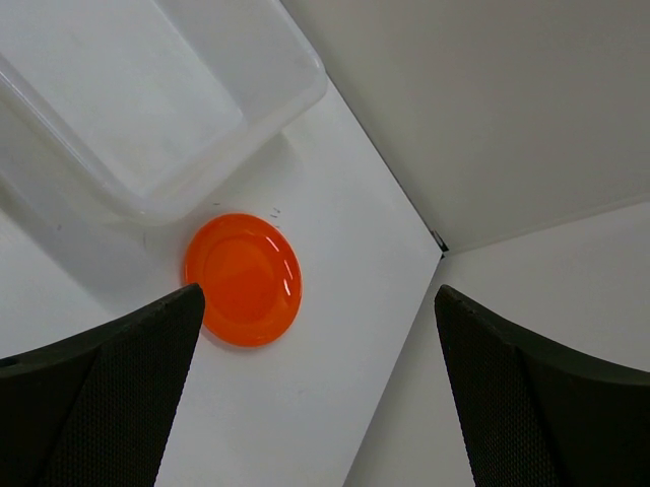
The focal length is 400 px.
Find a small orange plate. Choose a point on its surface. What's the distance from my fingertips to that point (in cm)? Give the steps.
Where the fingertips would meet: pixel (318, 291), depth ≈ 14.9 cm
Small orange plate: pixel (242, 263), depth ≈ 45.4 cm
Forward = object depth - fingertip depth = 45.4 - 14.9 = 30.5 cm
Right of the fingertips ≈ -9.9 cm
Down from the fingertips ≈ 0.7 cm
Distance = sqrt(forward^2 + right^2 + down^2) = sqrt(30.5^2 + (-9.9)^2 + 0.7^2) = 32.1 cm
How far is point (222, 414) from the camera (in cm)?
40.0
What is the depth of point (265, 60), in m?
0.480
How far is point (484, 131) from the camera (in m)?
0.654
